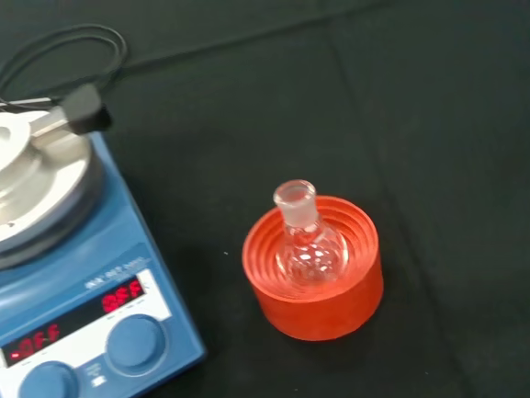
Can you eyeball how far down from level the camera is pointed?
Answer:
47°
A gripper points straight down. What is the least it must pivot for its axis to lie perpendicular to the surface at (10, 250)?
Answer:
82°
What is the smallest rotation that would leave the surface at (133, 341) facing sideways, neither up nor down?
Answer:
79°
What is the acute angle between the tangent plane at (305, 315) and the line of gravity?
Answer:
3°
